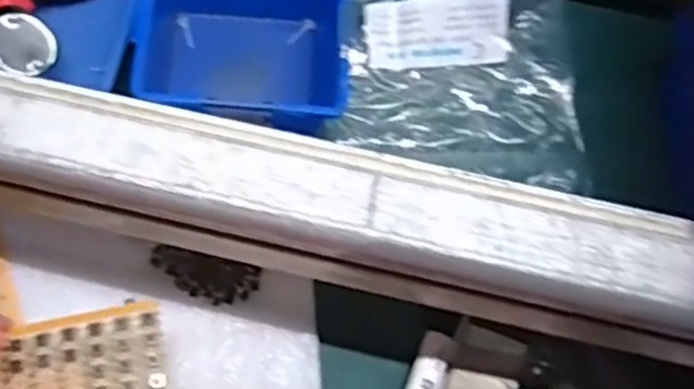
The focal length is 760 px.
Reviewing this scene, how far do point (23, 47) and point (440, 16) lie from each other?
0.264m

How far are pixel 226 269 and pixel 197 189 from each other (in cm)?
10.1

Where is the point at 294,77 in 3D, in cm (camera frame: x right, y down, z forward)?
(-3.5, -7.5, 49.6)

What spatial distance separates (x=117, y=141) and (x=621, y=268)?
0.223 metres

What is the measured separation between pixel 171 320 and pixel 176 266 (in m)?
0.031

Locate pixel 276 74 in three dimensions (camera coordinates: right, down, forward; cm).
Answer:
(-4.6, -7.8, 49.6)

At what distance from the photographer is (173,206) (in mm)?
331

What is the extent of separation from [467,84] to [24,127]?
291mm

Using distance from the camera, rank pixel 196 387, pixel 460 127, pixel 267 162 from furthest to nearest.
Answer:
1. pixel 460 127
2. pixel 196 387
3. pixel 267 162

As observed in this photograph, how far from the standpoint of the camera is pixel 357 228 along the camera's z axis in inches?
13.19

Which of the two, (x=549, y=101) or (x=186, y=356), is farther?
(x=549, y=101)

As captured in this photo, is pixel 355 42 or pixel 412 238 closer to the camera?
pixel 412 238

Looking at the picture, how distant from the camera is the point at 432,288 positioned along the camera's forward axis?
0.361 m

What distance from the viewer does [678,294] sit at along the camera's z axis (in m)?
0.346

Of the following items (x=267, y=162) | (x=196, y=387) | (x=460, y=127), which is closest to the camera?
(x=267, y=162)

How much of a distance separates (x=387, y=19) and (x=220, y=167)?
223 millimetres

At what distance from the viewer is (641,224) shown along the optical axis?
361mm

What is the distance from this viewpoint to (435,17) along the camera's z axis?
516 mm

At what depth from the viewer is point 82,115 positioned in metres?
0.332

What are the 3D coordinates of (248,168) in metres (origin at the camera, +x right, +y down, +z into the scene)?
(-0.044, -0.012, 0.335)

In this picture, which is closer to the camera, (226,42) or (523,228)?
(523,228)

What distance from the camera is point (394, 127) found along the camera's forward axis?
49.2cm

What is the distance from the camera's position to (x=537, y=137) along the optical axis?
50.8cm
